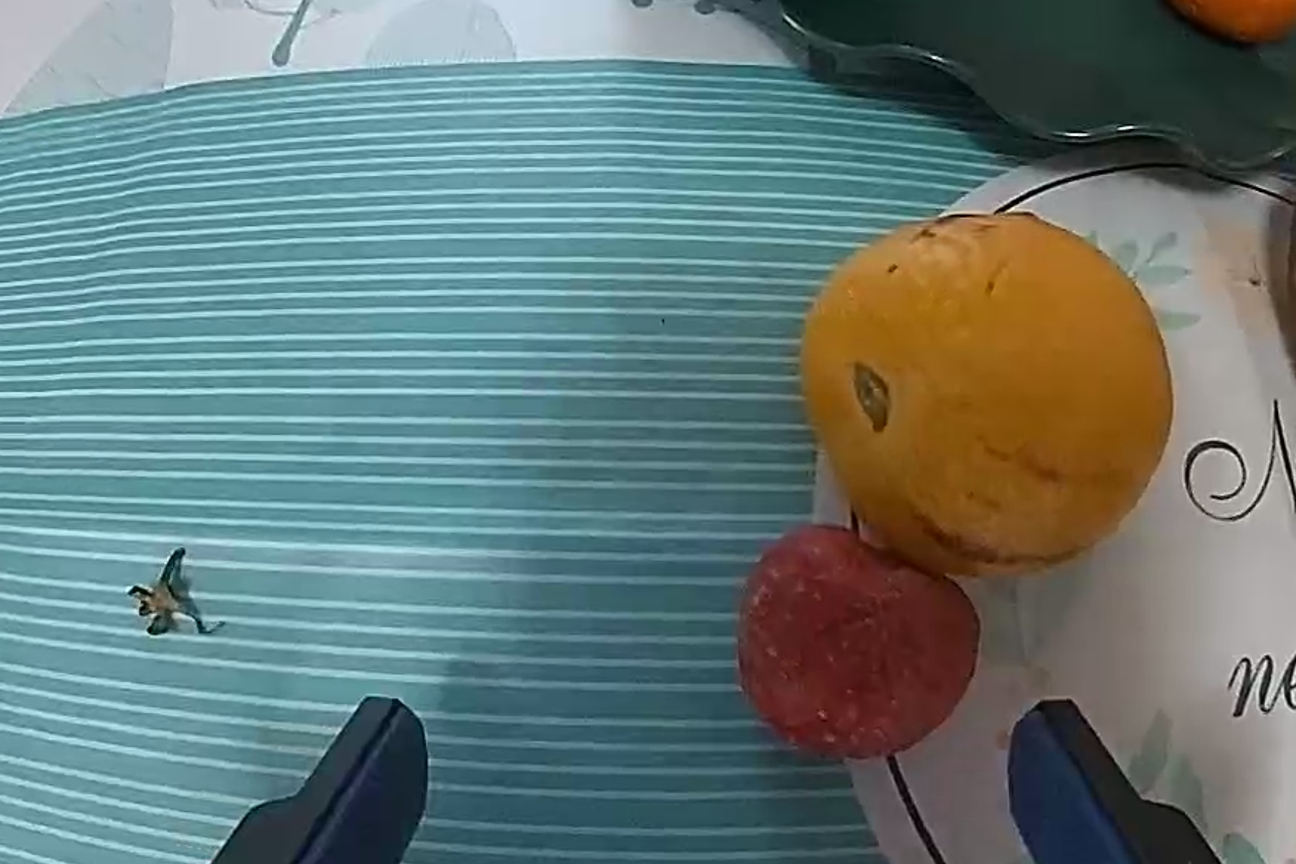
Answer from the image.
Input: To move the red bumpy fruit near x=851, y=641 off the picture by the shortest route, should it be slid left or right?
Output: right
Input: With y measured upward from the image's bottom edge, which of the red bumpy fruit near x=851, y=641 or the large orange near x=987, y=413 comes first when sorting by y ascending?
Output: the red bumpy fruit
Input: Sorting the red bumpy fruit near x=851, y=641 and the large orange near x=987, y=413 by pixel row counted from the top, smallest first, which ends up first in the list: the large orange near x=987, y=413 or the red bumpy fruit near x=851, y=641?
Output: the large orange
